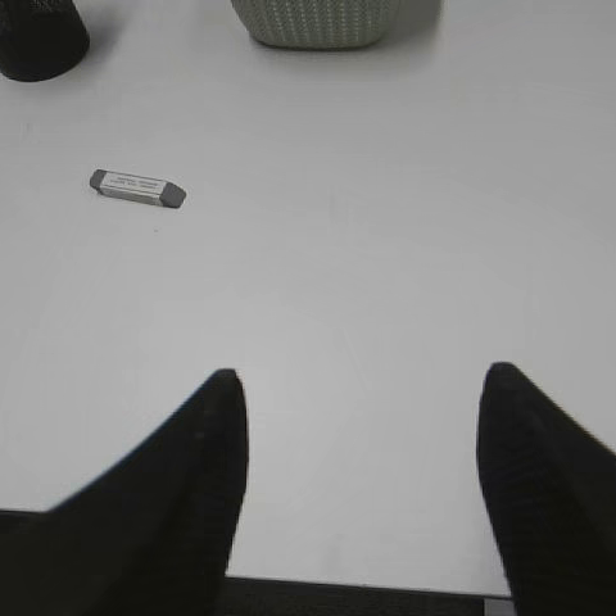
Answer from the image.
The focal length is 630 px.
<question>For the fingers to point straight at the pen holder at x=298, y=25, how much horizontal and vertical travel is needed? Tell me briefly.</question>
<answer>43 millimeters to the left and 53 millimeters up.</answer>
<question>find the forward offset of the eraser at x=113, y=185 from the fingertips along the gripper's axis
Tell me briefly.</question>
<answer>Close to 336 millimeters.</answer>
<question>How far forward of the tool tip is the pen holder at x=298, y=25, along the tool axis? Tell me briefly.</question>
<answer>Close to 433 millimeters.</answer>
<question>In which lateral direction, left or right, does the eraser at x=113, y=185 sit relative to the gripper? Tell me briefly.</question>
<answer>Left, judging by the image.</answer>
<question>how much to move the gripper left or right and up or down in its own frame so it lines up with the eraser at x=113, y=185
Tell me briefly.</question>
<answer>Go 169 millimeters to the left and 47 millimeters down.</answer>
